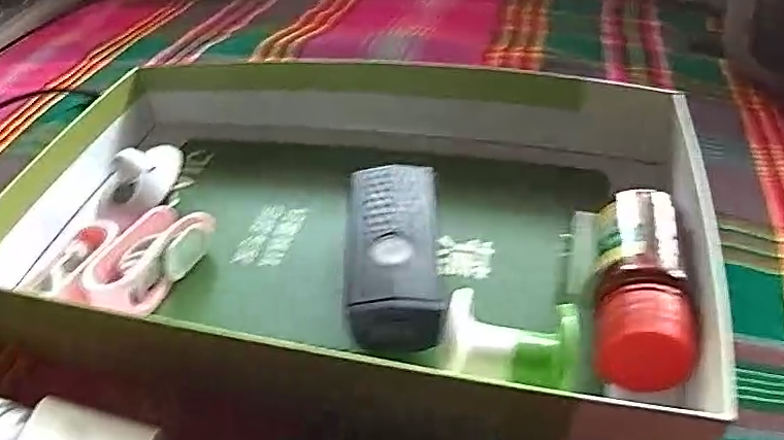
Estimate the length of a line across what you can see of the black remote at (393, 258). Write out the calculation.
True size ≈ 2.6 cm
Edges: (345, 258), (434, 258)
Size in pixels = 434 - 345 = 89 px
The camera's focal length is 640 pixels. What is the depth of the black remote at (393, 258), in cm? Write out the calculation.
Depth = focal length * true size / size in pixels = 640 * 2.6 / 89 = 18.7 cm
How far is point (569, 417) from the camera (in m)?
0.14
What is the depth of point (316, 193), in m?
0.25
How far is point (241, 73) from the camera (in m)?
0.27
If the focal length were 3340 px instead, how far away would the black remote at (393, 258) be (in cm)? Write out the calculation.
Depth = focal length * true size / size in pixels = 3340 * 2.6 / 89 = 97.6 cm
